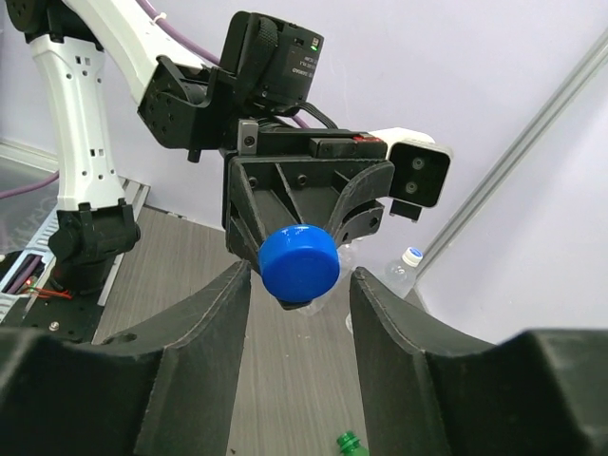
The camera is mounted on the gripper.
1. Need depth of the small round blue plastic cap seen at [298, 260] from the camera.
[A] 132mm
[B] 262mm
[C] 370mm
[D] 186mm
A
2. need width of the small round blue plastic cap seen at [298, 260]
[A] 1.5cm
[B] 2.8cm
B
